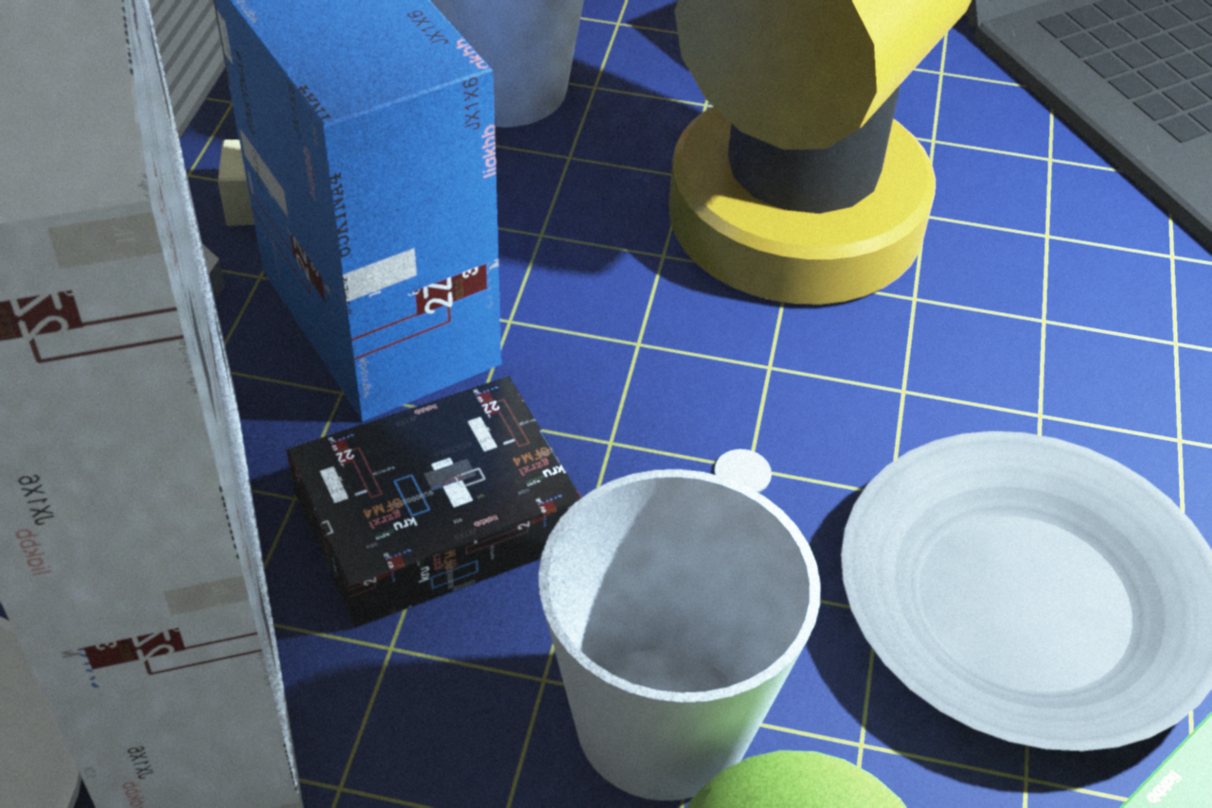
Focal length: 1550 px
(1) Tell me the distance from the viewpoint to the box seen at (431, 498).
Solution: 0.575 m
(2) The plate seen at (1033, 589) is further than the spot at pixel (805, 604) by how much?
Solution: 0.102 m
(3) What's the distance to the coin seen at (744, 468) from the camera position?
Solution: 0.622 m
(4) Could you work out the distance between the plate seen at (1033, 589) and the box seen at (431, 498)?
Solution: 0.229 m
